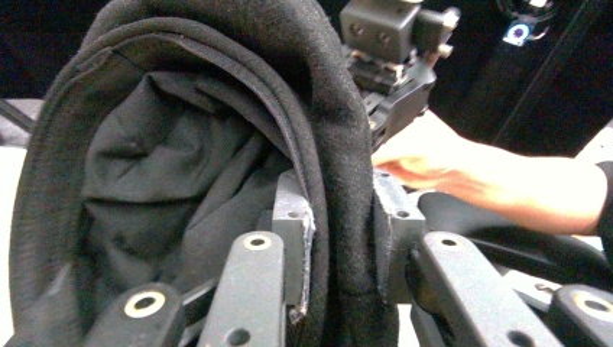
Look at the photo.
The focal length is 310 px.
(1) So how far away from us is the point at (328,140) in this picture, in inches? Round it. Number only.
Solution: 3
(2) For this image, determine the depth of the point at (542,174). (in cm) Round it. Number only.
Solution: 30
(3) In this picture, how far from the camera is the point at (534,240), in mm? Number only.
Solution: 380
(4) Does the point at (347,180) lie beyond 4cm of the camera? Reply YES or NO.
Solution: YES
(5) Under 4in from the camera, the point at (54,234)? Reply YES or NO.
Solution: NO
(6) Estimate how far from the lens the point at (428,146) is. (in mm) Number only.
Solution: 240
